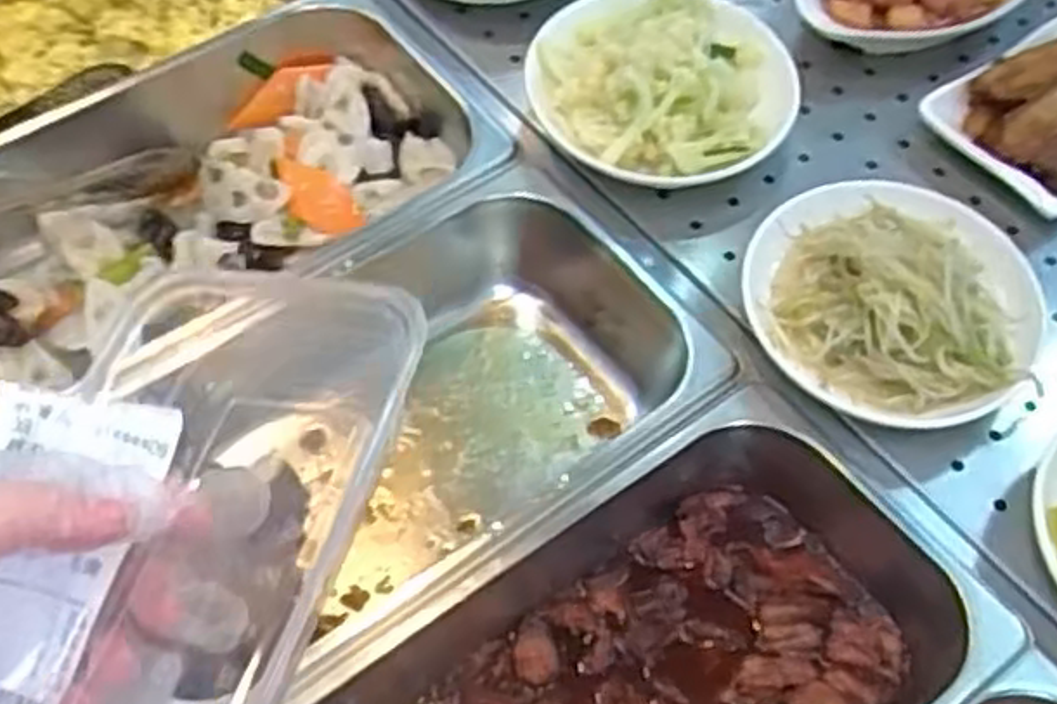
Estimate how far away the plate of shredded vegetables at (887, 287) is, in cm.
56.5
